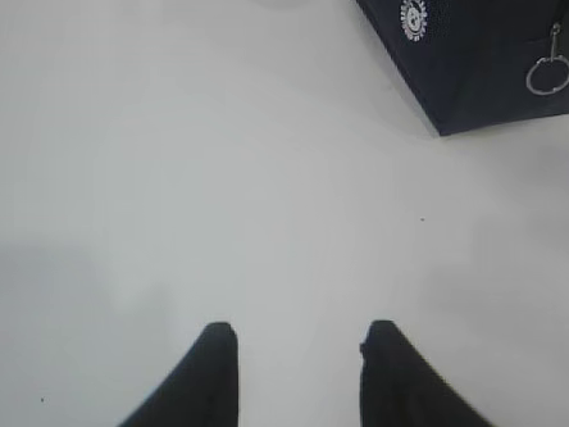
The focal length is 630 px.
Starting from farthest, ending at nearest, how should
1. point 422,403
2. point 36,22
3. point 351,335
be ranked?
point 36,22 > point 351,335 > point 422,403

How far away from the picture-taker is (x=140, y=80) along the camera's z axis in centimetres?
46.0

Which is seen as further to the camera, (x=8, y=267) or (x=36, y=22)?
(x=36, y=22)

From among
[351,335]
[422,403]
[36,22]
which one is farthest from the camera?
[36,22]

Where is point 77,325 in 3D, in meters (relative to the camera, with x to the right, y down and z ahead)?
(-0.112, 0.060, 0.343)

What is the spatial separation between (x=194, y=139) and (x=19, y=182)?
0.374 ft

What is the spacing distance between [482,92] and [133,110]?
233 mm

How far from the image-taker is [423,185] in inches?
15.27

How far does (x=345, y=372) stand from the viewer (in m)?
0.32

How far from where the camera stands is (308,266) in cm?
35.7

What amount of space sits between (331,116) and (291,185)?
6.6cm

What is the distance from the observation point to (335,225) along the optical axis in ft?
1.23

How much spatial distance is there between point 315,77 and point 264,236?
0.467ft

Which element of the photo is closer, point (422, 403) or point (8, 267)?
point (422, 403)

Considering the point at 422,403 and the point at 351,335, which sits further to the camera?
the point at 351,335

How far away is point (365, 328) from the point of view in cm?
33.3

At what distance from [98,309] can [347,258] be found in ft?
0.46

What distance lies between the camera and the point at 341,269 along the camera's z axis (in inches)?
13.97

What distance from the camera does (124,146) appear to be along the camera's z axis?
42.1cm

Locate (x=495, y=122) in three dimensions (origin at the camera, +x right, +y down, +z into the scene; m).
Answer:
(0.136, -0.059, 0.406)

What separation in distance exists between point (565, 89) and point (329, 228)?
17.4 cm

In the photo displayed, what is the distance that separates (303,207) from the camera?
1.256 feet

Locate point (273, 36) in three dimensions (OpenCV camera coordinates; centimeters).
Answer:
(-0.8, -13.6, 48.3)
